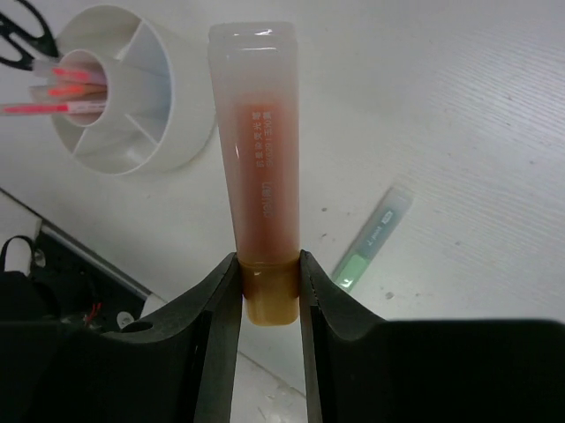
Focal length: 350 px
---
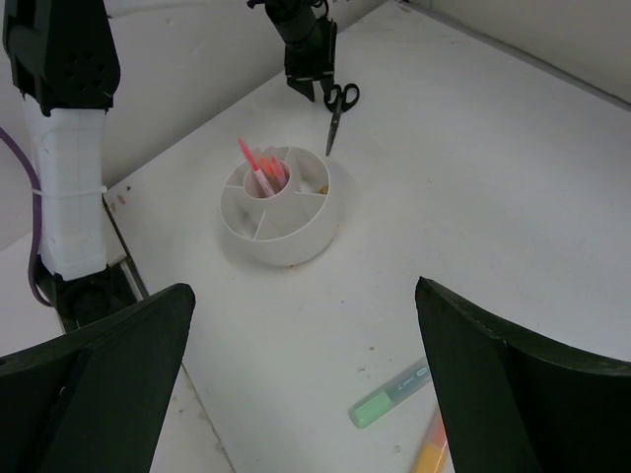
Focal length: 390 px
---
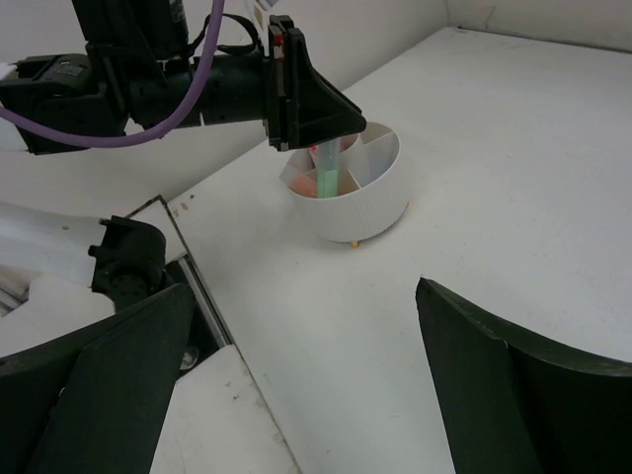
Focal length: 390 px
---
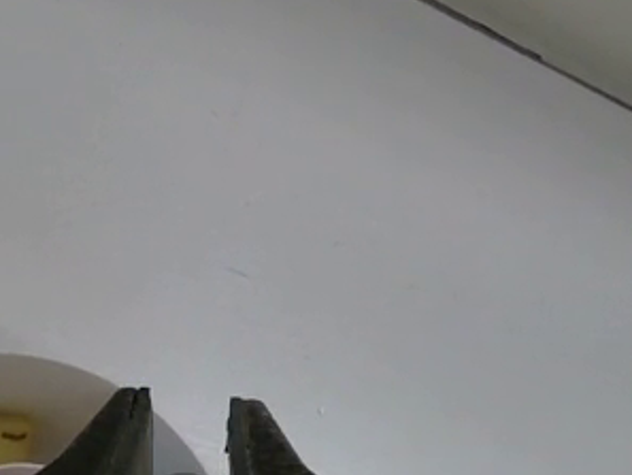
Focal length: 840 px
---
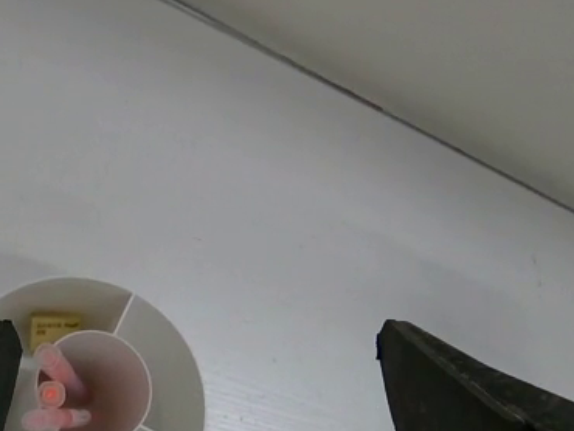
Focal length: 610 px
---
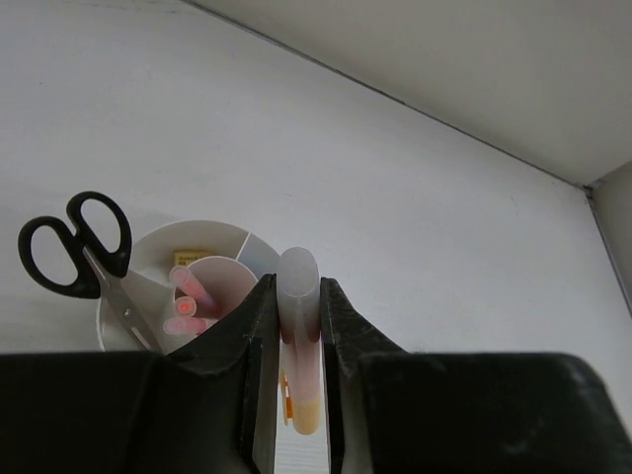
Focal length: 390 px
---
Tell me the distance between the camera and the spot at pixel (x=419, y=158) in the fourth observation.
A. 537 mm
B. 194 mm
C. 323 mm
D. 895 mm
A
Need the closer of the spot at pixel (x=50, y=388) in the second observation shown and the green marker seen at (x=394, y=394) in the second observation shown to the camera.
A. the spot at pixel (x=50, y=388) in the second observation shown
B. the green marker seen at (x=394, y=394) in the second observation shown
A
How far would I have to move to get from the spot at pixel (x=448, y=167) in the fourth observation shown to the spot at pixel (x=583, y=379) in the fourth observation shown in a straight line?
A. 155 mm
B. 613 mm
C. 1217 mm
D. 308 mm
A
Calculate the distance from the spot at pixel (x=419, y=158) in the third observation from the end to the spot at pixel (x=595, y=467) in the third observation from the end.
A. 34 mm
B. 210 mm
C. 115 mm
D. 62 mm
B
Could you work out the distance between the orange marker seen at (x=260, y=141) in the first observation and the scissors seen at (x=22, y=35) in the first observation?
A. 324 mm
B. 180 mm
A
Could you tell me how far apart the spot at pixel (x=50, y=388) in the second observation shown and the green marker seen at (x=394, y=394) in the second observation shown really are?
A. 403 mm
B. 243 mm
A
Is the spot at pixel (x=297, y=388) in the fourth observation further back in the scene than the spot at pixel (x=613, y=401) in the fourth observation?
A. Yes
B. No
B
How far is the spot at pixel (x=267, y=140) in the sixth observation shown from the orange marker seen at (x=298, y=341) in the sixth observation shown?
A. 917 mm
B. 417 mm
B
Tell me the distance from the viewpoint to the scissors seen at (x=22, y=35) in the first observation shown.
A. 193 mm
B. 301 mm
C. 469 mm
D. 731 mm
B
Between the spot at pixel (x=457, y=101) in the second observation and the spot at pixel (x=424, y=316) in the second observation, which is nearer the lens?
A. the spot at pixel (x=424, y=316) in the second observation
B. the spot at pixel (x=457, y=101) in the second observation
A
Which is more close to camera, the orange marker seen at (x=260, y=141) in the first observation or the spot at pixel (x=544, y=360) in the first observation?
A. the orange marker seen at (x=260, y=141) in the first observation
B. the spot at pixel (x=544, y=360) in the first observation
B
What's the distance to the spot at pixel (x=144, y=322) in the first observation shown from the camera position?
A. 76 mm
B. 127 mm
A
